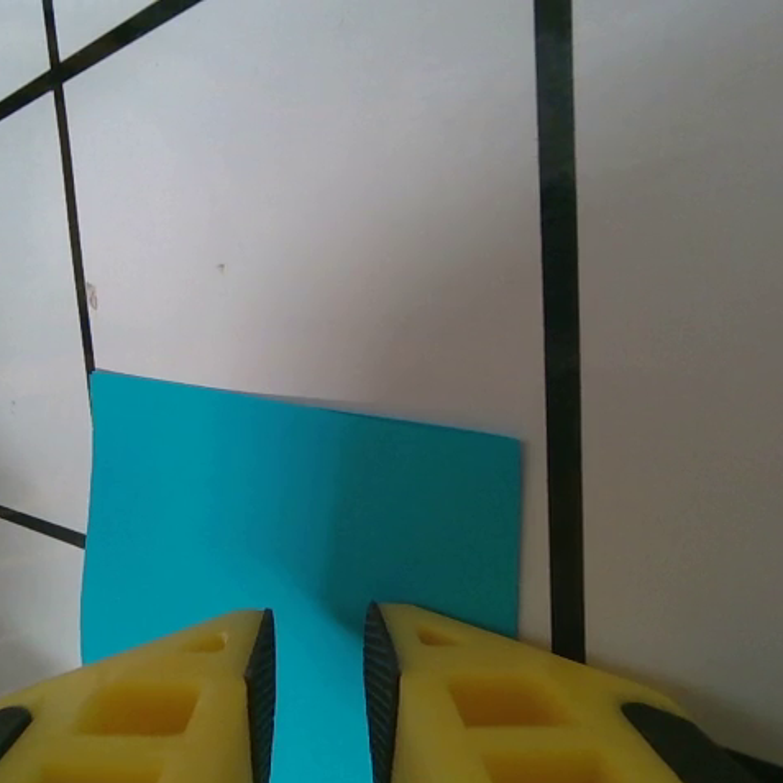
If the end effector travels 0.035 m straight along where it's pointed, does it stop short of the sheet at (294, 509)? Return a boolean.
false
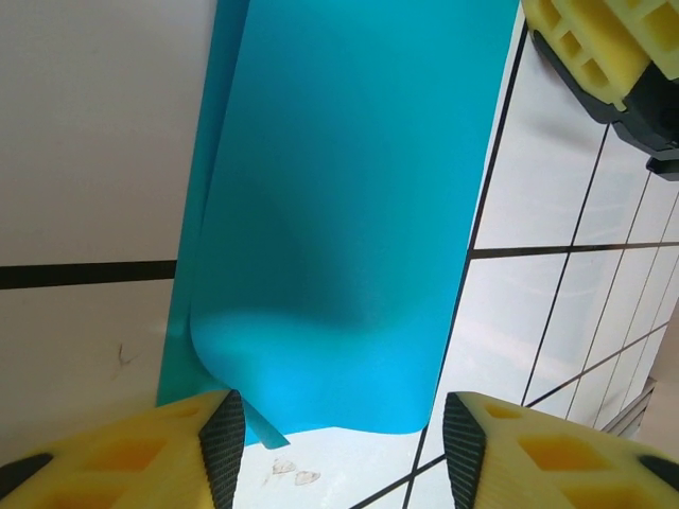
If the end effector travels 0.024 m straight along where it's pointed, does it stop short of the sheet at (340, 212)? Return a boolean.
true
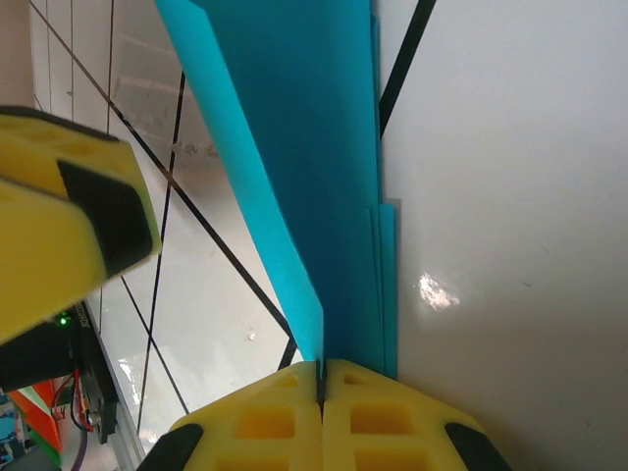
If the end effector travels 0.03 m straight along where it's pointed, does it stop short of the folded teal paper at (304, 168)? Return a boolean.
false
